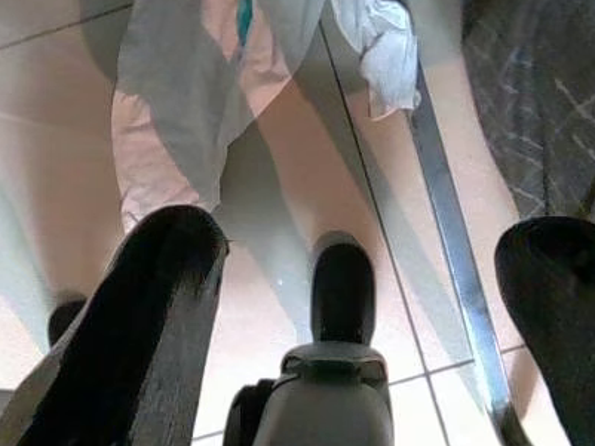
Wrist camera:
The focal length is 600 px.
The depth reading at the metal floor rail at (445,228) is sixty-three centimetres.
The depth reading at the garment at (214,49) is sixty-two centimetres.
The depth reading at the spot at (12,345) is sixty-nine centimetres.
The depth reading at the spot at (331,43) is sixty-two centimetres.
